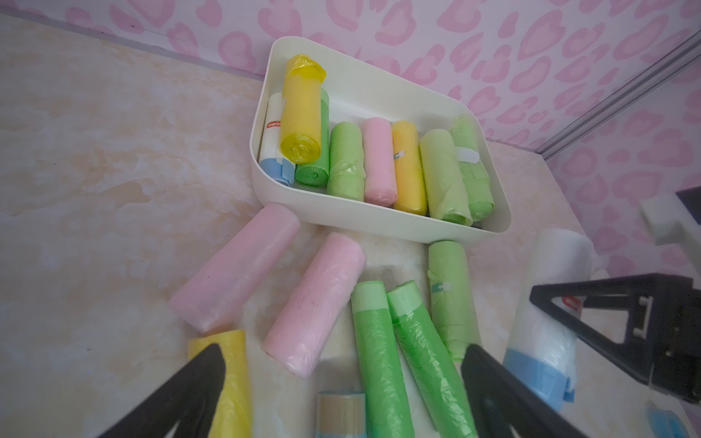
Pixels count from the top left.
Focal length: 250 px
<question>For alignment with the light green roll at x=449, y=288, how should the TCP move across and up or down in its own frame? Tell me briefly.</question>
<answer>The gripper should go 13.1 cm right and 12.0 cm down.</answer>
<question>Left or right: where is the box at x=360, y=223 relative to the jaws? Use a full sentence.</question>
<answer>To reach the box at x=360, y=223, the hand has to go right.</answer>
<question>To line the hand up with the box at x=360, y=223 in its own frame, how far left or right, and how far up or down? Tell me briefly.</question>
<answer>The gripper should go 2.2 cm right and 5.3 cm down.</answer>
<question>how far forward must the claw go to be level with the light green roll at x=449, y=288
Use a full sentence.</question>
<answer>The axial distance from the jaws to the light green roll at x=449, y=288 is 16.9 cm.</answer>
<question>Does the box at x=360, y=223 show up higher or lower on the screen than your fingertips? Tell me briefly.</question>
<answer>The box at x=360, y=223 is higher in the picture.</answer>
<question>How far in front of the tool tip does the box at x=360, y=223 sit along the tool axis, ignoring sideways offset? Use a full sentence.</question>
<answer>Ignoring sideways offset, the box at x=360, y=223 is ahead of the fingertips along the tool axis by 20.2 cm.</answer>
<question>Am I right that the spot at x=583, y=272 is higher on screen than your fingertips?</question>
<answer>Yes.</answer>
